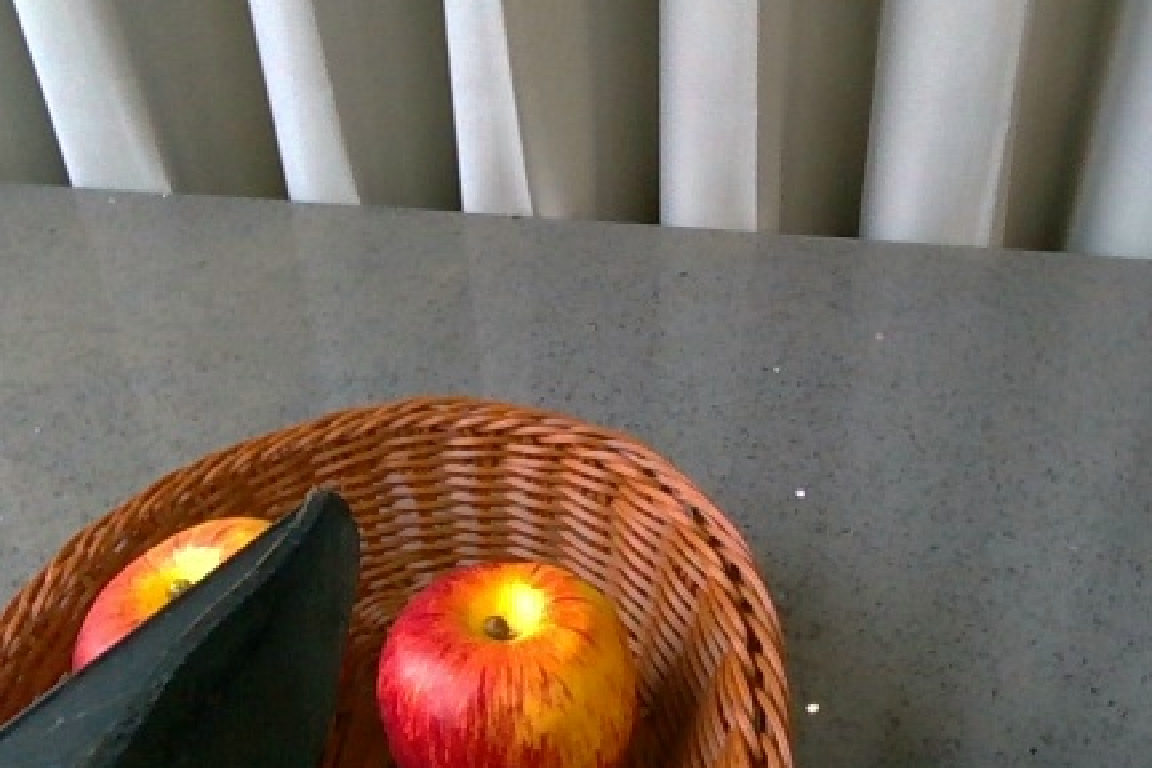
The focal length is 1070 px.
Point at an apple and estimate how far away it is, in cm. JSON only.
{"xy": [508, 670], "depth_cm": 28.5}
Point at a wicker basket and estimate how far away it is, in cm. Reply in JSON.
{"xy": [449, 478], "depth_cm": 40.5}
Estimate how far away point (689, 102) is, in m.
0.646
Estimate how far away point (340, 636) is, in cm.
9.7
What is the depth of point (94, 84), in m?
0.682
